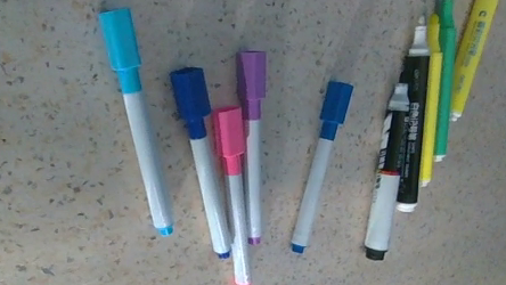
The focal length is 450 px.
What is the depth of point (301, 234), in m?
0.28
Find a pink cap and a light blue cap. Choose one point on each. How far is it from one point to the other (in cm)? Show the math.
Pink cap: pixel (228, 123), depth ≈ 22.3 cm
Light blue cap: pixel (116, 23), depth ≈ 17.9 cm
Offset across the image ≈ 6.0 cm
Depth offset = 22.3 - 17.9 = 4.4 cm
Distance = sqrt(offset across the image^2 + depth offset^2) = sqrt(6.0^2 + 4.4^2) = 7.4 cm
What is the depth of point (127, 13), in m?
0.18
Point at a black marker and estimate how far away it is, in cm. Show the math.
Location: (418, 57)
Edge pixels: (403, 211), (418, 20)
Apparent size = sqrt((418 - 403)^2 + (211 - 20)^2) = 192 px
Actual size ≈ 13.6 cm
Distance = focal length * actual size / apparent size = 450 * 13.6 / 192 = 31.9 cm
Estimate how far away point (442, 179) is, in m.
0.37
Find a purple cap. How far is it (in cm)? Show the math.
Location: (251, 60)
Edge pixels: (251, 51), (251, 119)
Apparent size = 119 - 51 = 68 px
Actual size ≈ 3.4 cm
Distance = focal length * actual size / apparent size = 450 * 3.4 / 68 = 22.5 cm
